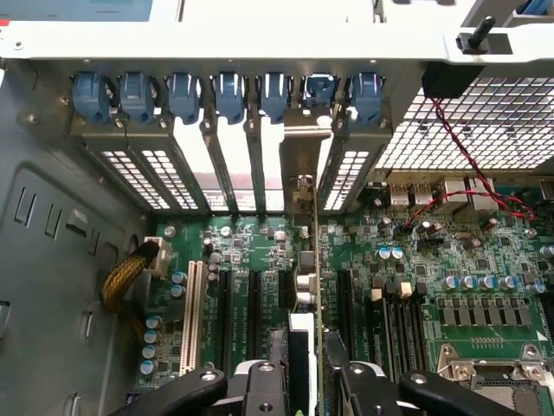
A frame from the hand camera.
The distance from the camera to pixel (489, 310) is 230 mm.
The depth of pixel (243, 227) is 254 mm.
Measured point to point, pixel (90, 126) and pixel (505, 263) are 279 mm apart.
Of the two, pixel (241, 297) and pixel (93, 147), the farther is pixel (241, 297).
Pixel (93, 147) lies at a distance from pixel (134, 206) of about 74 mm.
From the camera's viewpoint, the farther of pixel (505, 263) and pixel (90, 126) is pixel (505, 263).
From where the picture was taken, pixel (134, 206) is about 232 mm away.
